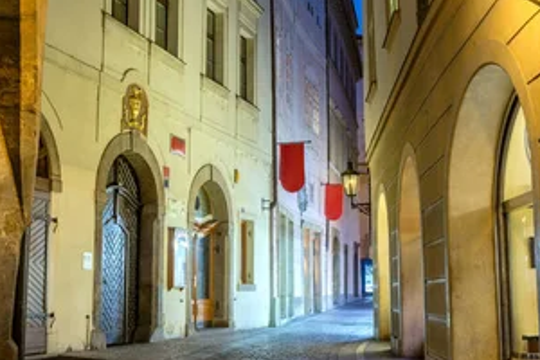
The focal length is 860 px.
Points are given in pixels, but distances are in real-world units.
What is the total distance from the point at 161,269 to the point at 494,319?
358 inches

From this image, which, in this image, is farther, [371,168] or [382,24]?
[371,168]

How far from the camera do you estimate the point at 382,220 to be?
1734 centimetres

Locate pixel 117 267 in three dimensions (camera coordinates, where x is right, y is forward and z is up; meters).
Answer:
(-2.81, 15.86, -1.61)

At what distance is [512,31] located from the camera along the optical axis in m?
6.27

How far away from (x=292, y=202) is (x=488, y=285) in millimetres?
18920

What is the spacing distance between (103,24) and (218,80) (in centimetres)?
585

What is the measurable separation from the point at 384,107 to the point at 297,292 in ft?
44.1

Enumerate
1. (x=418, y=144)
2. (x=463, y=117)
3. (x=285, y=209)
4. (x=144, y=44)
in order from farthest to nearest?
(x=285, y=209) > (x=144, y=44) > (x=418, y=144) > (x=463, y=117)

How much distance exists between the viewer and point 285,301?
25080 mm

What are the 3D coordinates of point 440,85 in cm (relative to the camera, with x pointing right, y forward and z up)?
(179, 917, 100)

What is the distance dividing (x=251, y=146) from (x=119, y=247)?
6804mm

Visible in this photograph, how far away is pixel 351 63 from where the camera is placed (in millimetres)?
44463

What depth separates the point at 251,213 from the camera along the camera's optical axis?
21936 millimetres

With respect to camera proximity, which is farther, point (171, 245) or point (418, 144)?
point (171, 245)

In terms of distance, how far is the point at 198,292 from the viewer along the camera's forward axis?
1973 cm

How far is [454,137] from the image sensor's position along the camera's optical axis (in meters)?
8.32

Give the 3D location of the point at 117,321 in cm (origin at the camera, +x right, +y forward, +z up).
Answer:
(-279, 1576, -259)

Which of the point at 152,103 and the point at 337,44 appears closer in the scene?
the point at 152,103

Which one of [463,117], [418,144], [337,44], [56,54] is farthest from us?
[337,44]

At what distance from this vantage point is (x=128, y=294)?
53.0 feet

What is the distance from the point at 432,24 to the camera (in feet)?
30.7

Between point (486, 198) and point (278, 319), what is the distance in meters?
15.5
